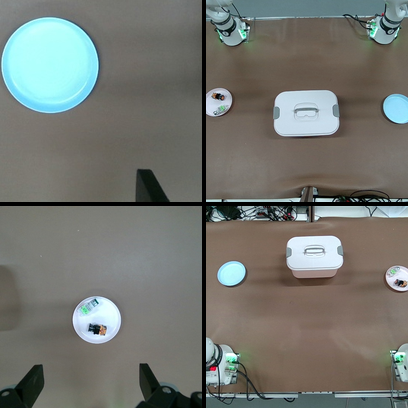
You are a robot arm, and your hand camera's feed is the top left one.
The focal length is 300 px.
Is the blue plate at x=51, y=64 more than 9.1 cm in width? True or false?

true

